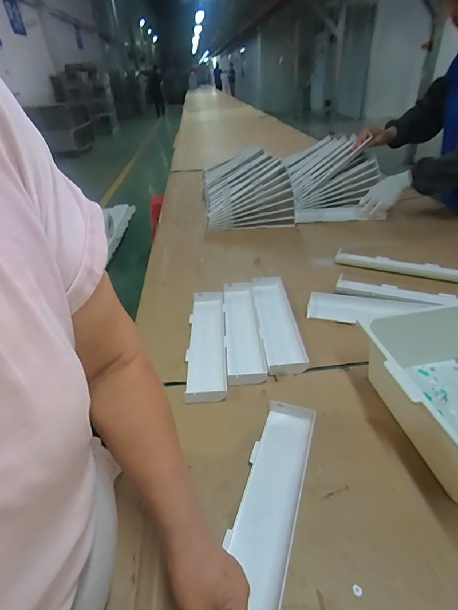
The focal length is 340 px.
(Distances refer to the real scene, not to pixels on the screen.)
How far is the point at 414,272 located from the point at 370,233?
12.25 inches

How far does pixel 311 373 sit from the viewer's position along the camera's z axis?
0.64 m

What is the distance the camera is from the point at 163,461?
336 mm

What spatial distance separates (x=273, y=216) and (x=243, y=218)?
11.3cm

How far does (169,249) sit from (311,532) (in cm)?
92.5

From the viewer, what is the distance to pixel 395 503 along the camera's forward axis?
437 millimetres

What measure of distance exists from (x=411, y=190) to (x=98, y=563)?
4.632 feet

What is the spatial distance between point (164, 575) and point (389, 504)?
28.9 centimetres

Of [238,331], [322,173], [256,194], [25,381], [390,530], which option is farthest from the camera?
[322,173]

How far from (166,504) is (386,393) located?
42.5 cm

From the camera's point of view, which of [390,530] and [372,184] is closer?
[390,530]

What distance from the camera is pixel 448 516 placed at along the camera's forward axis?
0.42 metres

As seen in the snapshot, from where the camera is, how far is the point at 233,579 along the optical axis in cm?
32.7

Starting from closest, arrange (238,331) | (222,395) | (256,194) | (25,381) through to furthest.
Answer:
1. (25,381)
2. (222,395)
3. (238,331)
4. (256,194)

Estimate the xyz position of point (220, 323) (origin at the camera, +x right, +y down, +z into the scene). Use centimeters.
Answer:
(-1.9, 4.2, 77.1)

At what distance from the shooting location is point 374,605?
357 millimetres

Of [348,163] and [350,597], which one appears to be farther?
[348,163]

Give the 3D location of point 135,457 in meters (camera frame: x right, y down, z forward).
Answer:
(-0.093, 0.151, 0.337)

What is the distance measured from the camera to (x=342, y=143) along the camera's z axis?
1.44 metres

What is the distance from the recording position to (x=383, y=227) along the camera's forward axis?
115.6cm

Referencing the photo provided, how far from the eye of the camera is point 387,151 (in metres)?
1.42

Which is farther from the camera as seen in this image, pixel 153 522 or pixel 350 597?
pixel 153 522

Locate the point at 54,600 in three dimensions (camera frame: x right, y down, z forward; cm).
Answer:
(-12.2, 20.7, 23.7)
